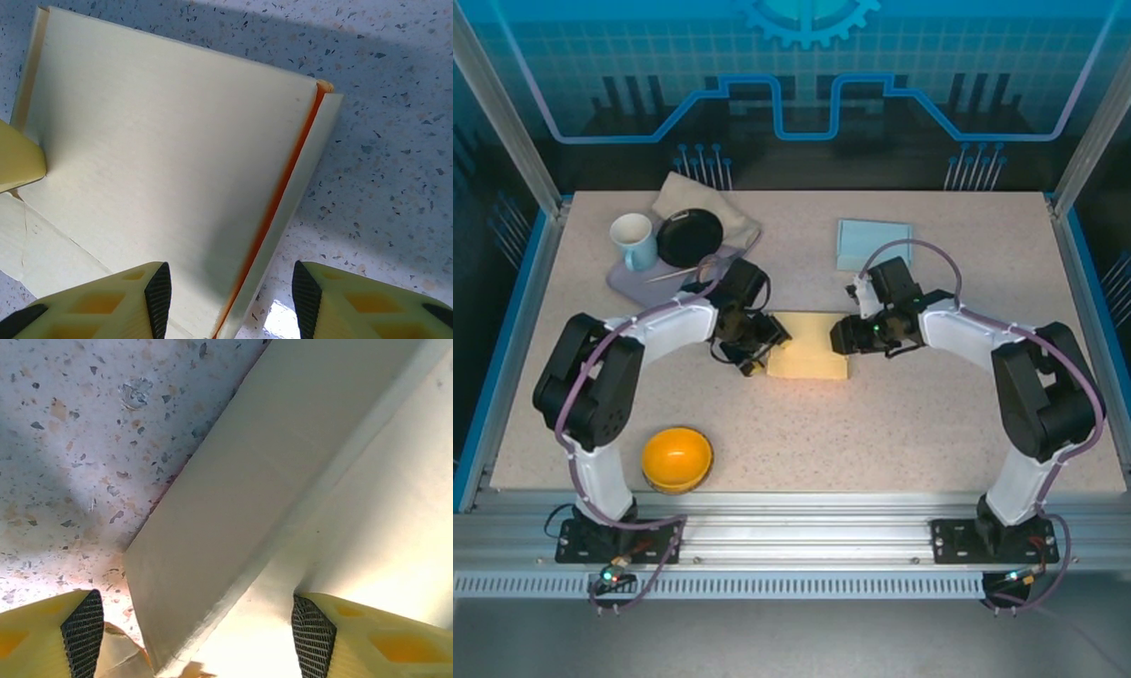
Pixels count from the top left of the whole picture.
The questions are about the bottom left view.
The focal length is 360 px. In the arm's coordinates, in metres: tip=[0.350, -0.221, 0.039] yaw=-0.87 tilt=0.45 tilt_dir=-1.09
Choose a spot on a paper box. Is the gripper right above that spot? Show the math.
Paper box: pixel (311, 461)
Where the gripper would land: (197, 608)
Offset right in the image ~ 0.020 m
Offset up in the image ~ 0.044 m
Image right, in the arm's axes = (cos(yaw), sin(yaw)) = (cos(-0.87), sin(-0.87)) = (0.645, -0.764)
Image up, in the arm's axes = (-sin(yaw), cos(yaw)) = (0.764, 0.645)
Move = offset right * image right + offset up * image up = 0.020 * (0.645, -0.764) + 0.044 * (0.764, 0.645) = (0.047, 0.013) m
Target = tip + move = (0.350, -0.221) + (0.047, 0.013) = (0.397, -0.208) m
Distance to move = sqrt(0.047**2 + 0.013**2) = 0.049 m
Lined up (within 0.02 m)? 0.049 >= 0.02, so no
